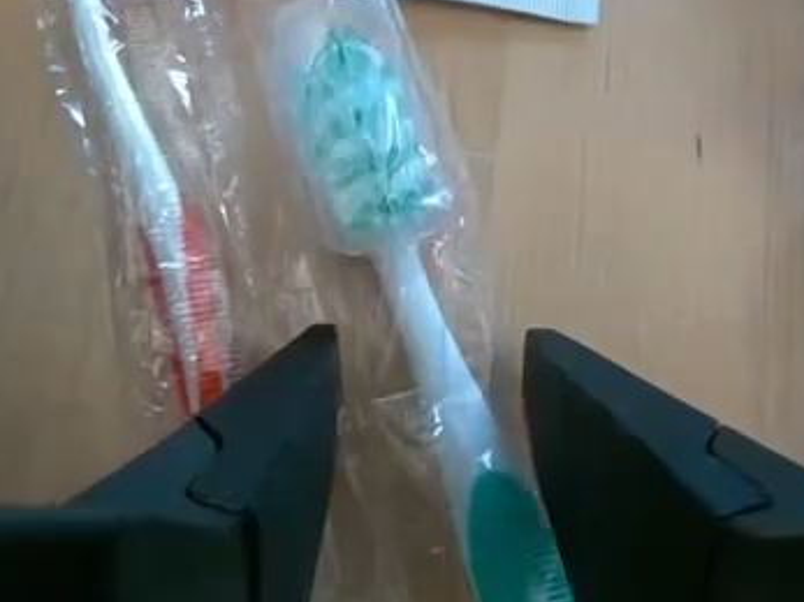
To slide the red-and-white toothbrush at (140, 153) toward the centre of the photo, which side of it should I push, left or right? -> left
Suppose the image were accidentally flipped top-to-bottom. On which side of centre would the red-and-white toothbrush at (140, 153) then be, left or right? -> left
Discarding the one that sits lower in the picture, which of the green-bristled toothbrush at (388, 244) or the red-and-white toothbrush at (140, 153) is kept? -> the red-and-white toothbrush
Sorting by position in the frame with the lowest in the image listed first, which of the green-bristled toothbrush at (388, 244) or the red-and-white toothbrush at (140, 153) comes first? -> the green-bristled toothbrush
